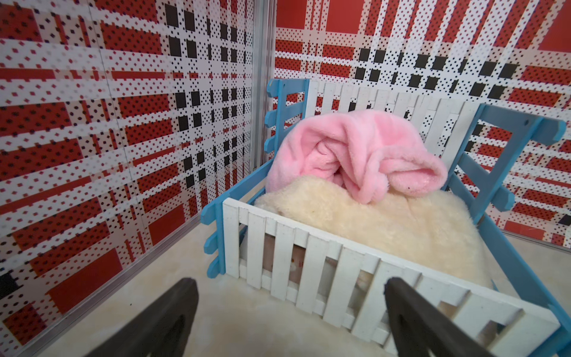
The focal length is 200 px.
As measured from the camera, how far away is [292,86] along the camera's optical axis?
31.0 centimetres

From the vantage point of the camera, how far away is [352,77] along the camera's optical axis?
423mm

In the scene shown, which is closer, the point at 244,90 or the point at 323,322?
the point at 323,322

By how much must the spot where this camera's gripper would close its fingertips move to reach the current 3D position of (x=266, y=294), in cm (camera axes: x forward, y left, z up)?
(13.2, 2.6, -7.5)

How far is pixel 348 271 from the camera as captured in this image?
0.173 metres

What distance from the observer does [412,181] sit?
0.801ft

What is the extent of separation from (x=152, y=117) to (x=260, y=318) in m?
0.265

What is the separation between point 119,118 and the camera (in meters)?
0.229

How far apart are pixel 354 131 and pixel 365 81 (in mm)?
257

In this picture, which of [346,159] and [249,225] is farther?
[346,159]

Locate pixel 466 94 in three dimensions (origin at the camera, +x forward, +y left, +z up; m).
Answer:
(0.374, -0.333, 0.144)

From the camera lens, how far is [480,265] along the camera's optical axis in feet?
0.636

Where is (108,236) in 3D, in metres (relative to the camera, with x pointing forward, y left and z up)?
(0.249, 0.224, -0.070)

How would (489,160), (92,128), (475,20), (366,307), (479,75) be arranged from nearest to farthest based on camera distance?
(366,307) < (92,128) < (475,20) < (479,75) < (489,160)

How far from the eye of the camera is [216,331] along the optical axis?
0.624 ft

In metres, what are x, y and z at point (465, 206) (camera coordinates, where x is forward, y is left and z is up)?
(0.255, -0.226, -0.036)

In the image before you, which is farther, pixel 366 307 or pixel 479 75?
pixel 479 75

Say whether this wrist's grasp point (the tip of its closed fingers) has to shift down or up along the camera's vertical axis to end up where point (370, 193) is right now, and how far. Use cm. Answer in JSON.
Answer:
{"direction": "up", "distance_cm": 3.4}

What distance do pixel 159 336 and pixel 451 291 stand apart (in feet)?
0.606

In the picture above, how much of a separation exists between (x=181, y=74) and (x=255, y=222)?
237 millimetres

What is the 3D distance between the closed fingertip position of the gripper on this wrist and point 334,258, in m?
0.093

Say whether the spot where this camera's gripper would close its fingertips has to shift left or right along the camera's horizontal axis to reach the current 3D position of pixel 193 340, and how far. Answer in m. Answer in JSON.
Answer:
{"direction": "left", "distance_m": 0.087}

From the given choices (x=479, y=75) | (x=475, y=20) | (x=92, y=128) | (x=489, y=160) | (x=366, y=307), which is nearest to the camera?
(x=366, y=307)

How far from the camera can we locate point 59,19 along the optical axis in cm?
16.8

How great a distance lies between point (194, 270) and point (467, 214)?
0.337m

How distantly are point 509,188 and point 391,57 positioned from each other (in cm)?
35.4

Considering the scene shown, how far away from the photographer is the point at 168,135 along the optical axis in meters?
0.292
